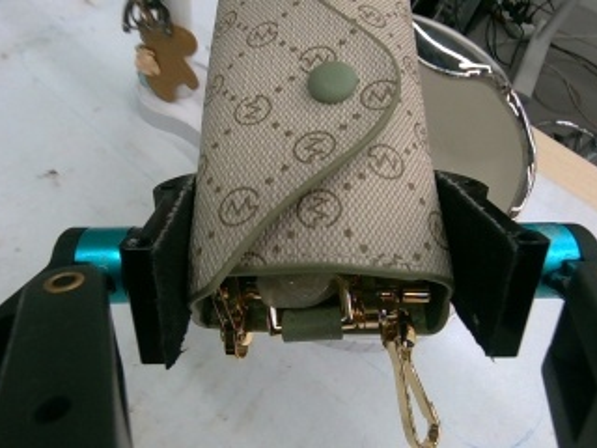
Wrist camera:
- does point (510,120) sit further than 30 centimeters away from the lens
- no
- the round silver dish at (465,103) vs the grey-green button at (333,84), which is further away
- the round silver dish
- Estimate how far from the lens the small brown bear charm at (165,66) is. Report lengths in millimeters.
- 240 millimeters
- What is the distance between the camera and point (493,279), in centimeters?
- 8.3 centimeters
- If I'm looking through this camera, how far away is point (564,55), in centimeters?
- 156.2 centimeters
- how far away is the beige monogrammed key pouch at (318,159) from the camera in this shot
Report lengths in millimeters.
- 90 millimeters
